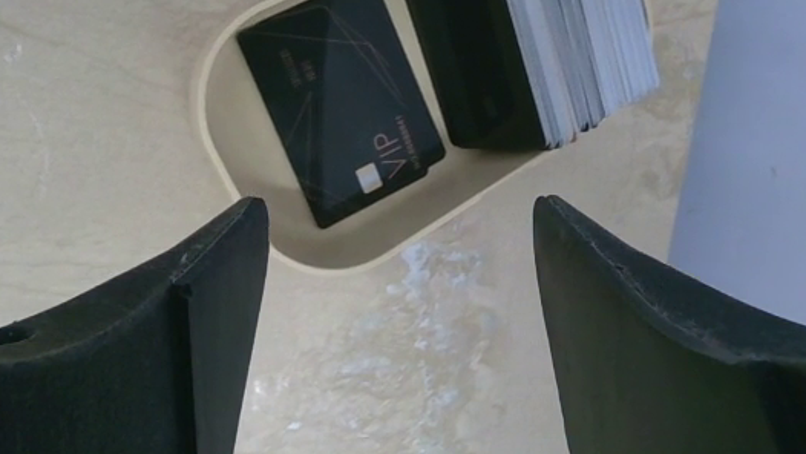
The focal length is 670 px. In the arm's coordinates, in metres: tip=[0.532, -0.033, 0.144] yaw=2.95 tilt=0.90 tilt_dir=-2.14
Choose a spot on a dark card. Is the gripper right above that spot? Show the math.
Dark card: pixel (324, 51)
Where the gripper would land: (265, 155)
Gap right in the image ≈ 0.023 m
Gap up in the image ≈ 0.041 m
Image right, in the arm's axes = (cos(yaw), sin(yaw)) = (cos(2.95), sin(2.95)) = (-0.982, 0.190)
Image up, in the arm's axes = (-sin(yaw), cos(yaw)) = (-0.190, -0.982)
Move = gap right × image right + gap up × image up = 0.023 × (-0.982, 0.190) + 0.041 × (-0.190, -0.982) = (-0.030, -0.036) m
Target = tip + move = (0.532, -0.033) + (-0.030, -0.036) = (0.502, -0.069) m
Length of the move = √((-0.030)² + (-0.036)²) = 0.047 m
Lined up (within 0.02 m)? 0.047 ≥ 0.02, so no
